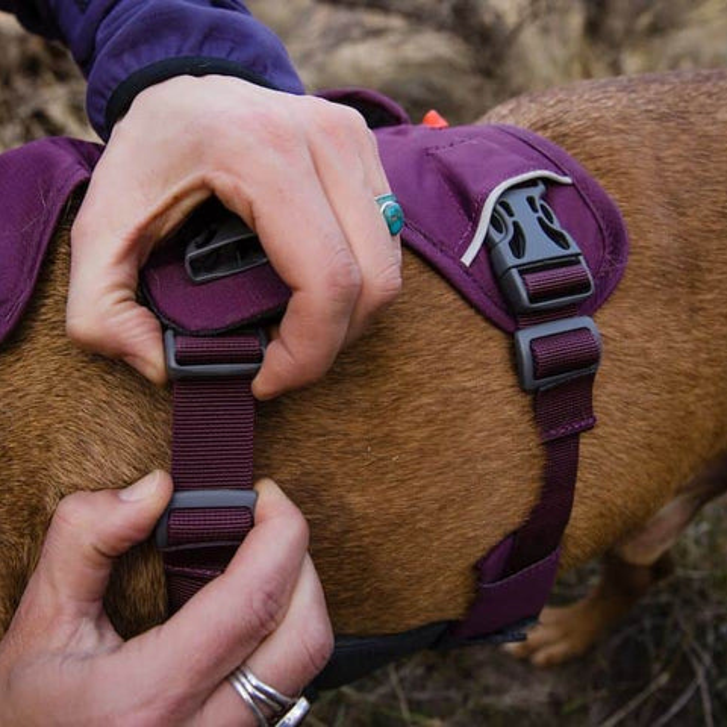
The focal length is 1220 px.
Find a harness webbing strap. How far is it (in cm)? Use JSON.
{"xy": [558, 436], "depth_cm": 65.4}
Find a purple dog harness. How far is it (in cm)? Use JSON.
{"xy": [215, 358], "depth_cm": 58.3}
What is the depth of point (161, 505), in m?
0.584
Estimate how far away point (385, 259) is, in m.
0.562
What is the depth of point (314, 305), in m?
0.553
